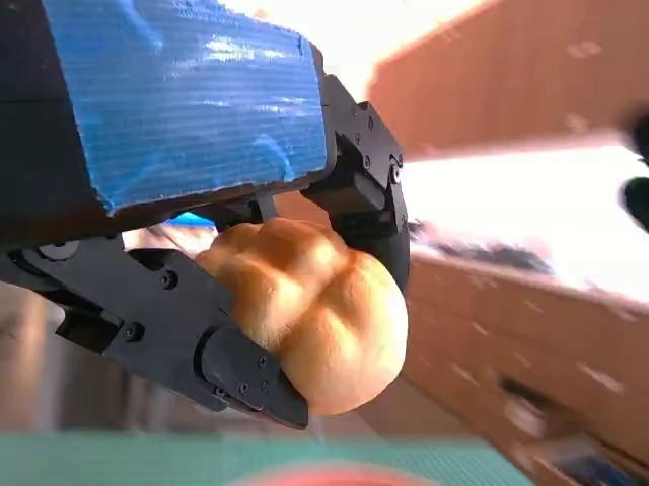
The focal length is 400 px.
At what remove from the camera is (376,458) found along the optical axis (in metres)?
0.426

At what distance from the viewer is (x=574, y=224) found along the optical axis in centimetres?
219.2

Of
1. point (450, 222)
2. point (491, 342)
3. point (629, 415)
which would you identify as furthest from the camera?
point (450, 222)

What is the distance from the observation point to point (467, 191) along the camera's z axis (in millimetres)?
2891

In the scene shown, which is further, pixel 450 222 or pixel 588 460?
pixel 450 222

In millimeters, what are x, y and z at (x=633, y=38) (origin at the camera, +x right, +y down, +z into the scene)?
(1349, -901, 1718)

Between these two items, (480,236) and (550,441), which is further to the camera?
(480,236)

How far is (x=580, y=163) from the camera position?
7.090 feet

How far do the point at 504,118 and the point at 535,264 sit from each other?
89.0 cm

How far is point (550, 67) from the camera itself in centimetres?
209.6

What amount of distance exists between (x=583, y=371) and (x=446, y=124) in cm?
184.3

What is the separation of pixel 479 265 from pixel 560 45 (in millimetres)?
1235

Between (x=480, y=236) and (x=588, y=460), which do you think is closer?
(x=588, y=460)

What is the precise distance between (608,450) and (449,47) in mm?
2649

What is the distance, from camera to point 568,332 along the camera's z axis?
1.753 meters

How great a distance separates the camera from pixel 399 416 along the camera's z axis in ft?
6.734

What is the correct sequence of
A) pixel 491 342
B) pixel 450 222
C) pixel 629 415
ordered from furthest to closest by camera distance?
1. pixel 450 222
2. pixel 491 342
3. pixel 629 415

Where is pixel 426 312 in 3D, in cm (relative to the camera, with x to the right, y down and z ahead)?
(67.4, 43.7, 259.9)

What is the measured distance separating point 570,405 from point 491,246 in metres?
1.177

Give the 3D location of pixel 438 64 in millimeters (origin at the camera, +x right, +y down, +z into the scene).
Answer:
(877, -1382, 3006)

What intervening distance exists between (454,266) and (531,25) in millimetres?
1448

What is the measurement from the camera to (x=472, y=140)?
2591 mm

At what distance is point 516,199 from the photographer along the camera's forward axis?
2.528m
